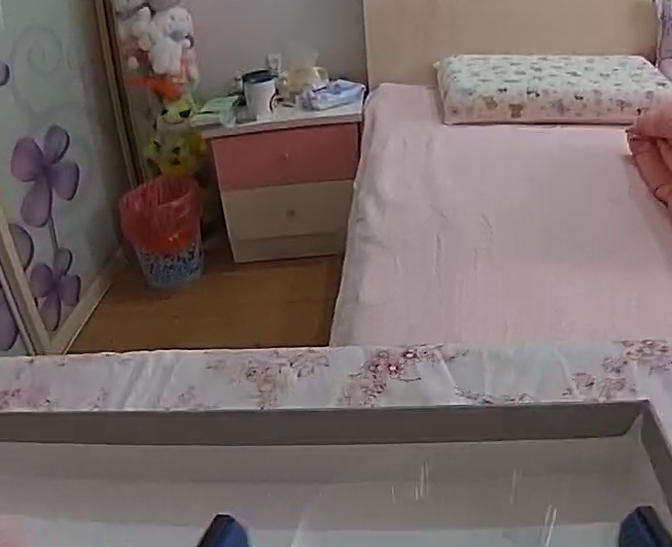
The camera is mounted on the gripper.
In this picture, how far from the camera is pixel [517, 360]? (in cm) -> 27.9 cm
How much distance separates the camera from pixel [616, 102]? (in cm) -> 150.4 cm
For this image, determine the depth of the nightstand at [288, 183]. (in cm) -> 189.2 cm
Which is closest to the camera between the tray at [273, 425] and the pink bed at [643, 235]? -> the tray
